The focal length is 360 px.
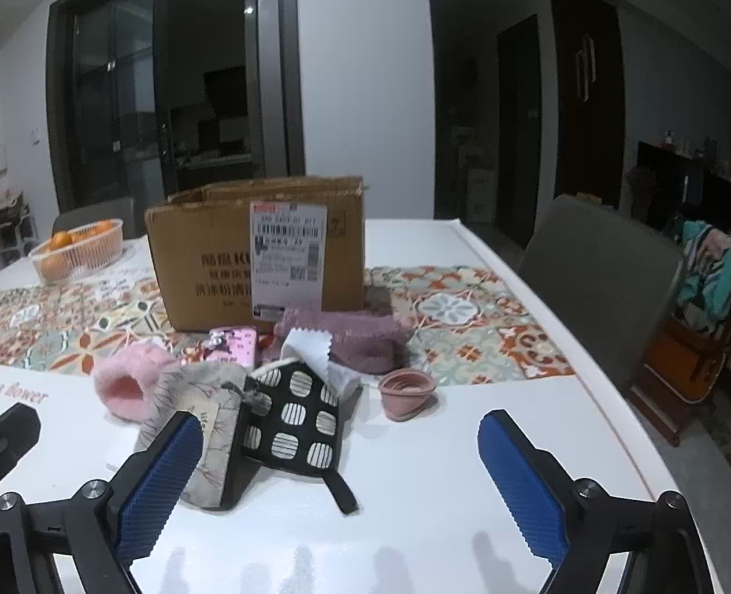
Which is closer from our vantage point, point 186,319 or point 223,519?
point 223,519

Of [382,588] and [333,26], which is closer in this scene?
[382,588]

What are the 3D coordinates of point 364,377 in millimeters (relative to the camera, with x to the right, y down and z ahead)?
(0, 73, 319)

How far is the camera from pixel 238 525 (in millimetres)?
179

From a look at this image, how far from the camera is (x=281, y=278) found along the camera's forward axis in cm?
34.6

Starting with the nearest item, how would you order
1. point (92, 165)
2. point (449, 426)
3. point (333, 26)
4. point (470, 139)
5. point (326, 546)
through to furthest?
point (326, 546) < point (449, 426) < point (333, 26) < point (92, 165) < point (470, 139)

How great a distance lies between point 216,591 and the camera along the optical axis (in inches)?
5.32

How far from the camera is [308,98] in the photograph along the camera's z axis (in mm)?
1381

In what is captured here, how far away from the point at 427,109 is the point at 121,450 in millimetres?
1602

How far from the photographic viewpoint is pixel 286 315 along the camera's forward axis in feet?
1.092

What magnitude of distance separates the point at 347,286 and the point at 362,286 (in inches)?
0.57

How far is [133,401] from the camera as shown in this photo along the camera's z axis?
0.791ft

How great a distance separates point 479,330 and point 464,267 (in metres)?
0.194

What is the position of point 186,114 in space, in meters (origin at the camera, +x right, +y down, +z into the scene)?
(-1.894, -2.024, 3.158)

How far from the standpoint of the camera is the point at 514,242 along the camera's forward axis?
310.2 cm

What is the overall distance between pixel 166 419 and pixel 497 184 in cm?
373.8

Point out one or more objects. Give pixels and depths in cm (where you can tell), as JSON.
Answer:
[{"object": "plush mauve towel", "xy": [352, 338], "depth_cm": 30.5}, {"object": "white pinked-edge cloth", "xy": [311, 350], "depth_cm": 24.3}, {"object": "ribbed pink silicone cup", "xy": [407, 388]}]

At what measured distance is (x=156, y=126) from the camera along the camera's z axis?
4.799 feet
